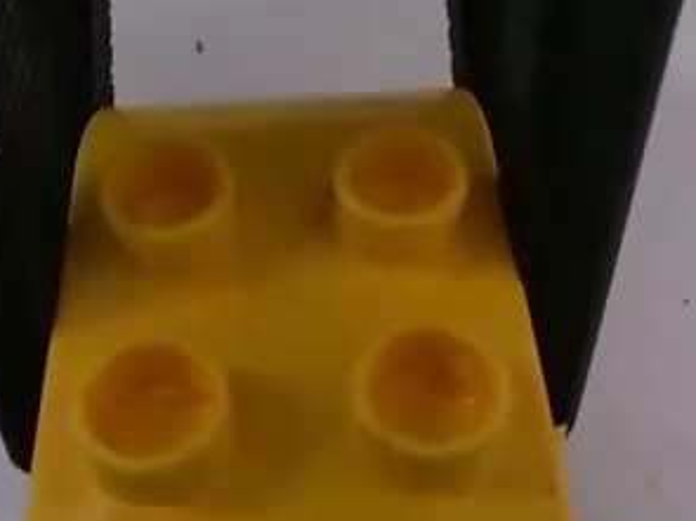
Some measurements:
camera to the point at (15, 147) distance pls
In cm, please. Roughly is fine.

~6 centimeters.

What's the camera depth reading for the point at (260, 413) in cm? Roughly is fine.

~6 centimeters.

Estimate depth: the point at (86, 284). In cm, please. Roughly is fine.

~7 centimeters.

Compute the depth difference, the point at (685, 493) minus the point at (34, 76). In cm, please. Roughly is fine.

~5 centimeters.

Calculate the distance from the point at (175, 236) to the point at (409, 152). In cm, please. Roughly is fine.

~2 centimeters.

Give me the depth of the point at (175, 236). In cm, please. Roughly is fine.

~7 centimeters.

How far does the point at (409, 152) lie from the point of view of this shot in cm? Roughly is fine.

~7 centimeters.

